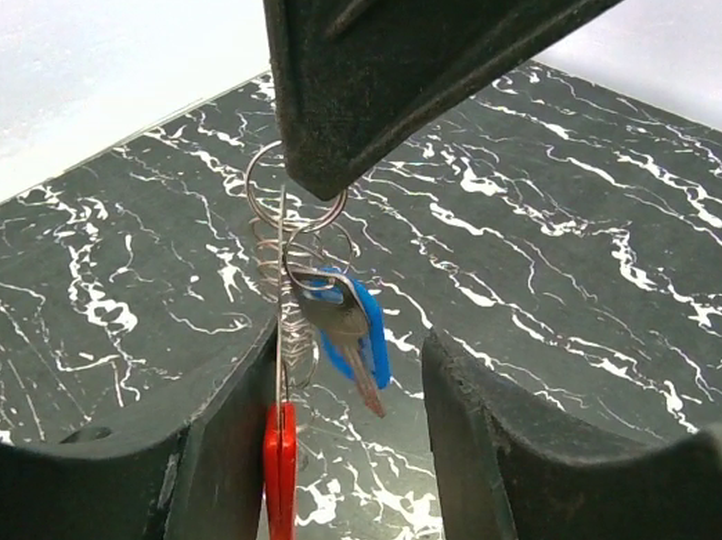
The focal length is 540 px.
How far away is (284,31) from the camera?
3.61 inches

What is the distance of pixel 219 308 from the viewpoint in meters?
0.387

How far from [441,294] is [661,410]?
0.519 feet

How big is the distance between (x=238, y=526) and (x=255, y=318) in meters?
0.286

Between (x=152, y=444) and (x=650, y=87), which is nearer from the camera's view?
(x=152, y=444)

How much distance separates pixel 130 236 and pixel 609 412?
373 mm

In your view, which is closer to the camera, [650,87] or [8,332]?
[8,332]

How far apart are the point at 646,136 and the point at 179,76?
0.479 metres

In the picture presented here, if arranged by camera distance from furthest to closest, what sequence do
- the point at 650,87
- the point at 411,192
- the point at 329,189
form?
the point at 650,87 → the point at 411,192 → the point at 329,189

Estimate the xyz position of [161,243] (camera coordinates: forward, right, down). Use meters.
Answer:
(0.431, -0.160, -0.021)

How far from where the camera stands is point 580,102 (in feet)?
1.887

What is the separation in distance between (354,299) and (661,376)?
293 mm

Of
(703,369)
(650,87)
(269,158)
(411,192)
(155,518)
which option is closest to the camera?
(155,518)

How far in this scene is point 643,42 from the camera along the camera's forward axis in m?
0.593

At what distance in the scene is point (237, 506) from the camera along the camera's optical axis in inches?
3.92

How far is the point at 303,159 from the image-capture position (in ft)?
0.364

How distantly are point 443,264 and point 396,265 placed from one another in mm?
36

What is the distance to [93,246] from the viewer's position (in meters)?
0.429

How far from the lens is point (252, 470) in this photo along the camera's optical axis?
0.373ft

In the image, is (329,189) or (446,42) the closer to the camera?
(446,42)

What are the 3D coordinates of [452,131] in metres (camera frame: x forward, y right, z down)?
(0.538, 0.091, -0.137)

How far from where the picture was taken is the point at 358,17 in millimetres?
90

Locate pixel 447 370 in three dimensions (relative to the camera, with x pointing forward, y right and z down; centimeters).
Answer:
(11.0, 1.7, 2.0)
